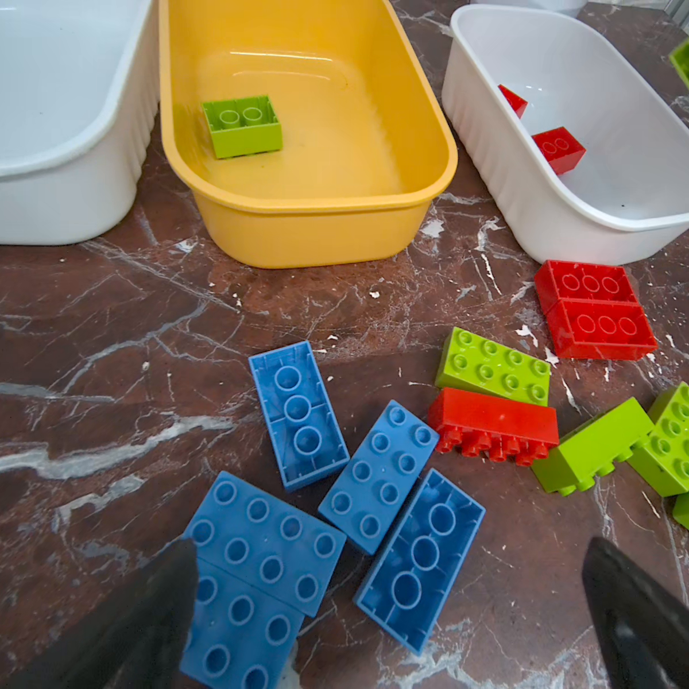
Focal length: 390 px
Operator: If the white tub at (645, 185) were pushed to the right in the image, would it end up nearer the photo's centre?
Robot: No
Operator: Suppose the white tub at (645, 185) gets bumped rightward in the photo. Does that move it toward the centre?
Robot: No
